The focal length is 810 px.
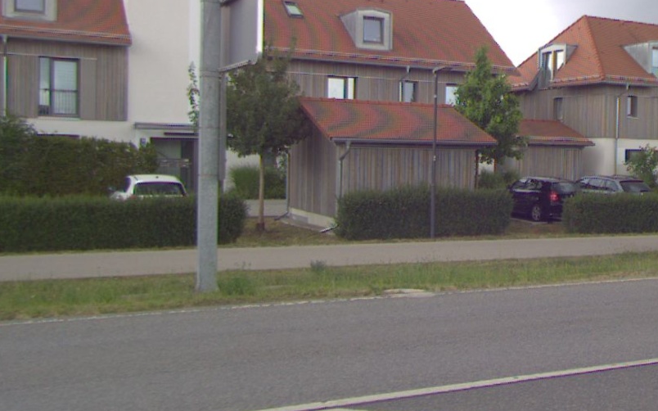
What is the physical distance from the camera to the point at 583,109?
1689 inches

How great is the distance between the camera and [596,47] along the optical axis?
4284 centimetres

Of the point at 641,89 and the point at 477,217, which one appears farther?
the point at 641,89

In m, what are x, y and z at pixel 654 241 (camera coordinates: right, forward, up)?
(7.86, 18.59, -0.88)

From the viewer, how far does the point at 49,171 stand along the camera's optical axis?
100.0 feet

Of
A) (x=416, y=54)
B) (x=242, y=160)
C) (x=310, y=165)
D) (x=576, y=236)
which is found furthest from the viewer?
(x=416, y=54)

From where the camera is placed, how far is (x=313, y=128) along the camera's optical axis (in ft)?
78.5

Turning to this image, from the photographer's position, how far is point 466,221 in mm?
21543

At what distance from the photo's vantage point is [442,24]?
4051 centimetres

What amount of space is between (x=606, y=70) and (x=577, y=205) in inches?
820

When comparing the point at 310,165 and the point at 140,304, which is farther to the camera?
the point at 310,165

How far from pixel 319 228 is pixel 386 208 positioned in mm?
2099

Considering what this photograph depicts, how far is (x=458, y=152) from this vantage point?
23.0 m

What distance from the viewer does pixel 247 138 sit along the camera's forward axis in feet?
72.3

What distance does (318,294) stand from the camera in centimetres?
918

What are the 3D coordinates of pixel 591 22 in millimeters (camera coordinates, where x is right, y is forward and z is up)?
(15487, 45674, 10454)

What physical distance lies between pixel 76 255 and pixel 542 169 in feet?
95.8

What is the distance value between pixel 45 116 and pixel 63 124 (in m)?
0.65

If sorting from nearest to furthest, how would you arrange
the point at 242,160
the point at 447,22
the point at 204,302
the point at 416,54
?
the point at 204,302 < the point at 242,160 < the point at 416,54 < the point at 447,22

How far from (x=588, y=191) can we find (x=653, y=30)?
1158 inches

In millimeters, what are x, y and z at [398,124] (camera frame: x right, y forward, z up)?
(1979, 22522, 2174)

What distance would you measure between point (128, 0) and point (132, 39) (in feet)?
4.87

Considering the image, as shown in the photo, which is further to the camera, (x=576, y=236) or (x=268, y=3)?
(x=268, y=3)
